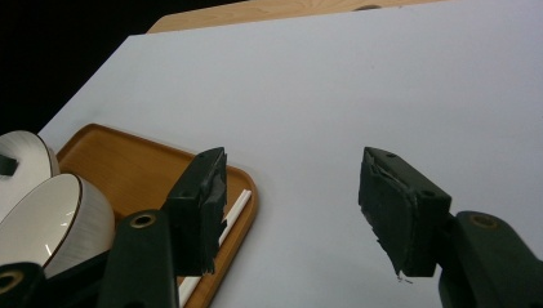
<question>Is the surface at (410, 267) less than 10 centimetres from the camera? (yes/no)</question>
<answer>Yes</answer>
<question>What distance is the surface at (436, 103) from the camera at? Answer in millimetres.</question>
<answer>211</answer>
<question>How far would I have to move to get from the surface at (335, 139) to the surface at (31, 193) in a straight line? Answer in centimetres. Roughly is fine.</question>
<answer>28</answer>
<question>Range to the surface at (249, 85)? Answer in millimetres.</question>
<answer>327</answer>
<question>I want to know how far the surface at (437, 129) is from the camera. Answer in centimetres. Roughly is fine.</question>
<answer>20</answer>
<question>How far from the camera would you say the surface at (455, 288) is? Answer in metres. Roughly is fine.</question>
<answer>0.06</answer>
